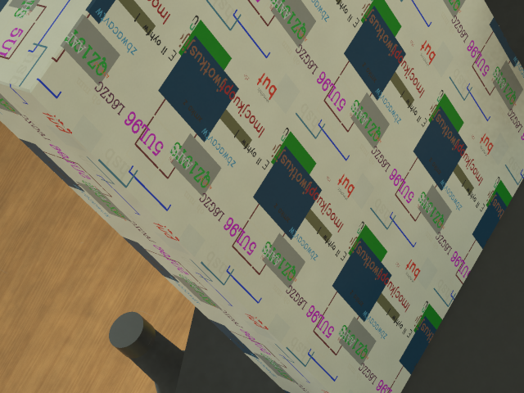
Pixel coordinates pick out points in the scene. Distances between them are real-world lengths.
From the spot at (160, 341) to the spot at (256, 301) it is 44.7 cm.
Comparing how far the spot at (27, 357) and the spot at (424, 110) are from the camera, the nearer is the spot at (424, 110).
Of the spot at (160, 341) and the spot at (508, 157), the camera is closer to the spot at (508, 157).
A string stretched from the spot at (179, 95) to the spot at (516, 327) would measure 24.5 cm.
Of the spot at (516, 327) and the spot at (179, 95), the one in front from the camera's view is the spot at (179, 95).
The depth of the spot at (256, 301) is 62.4 cm.
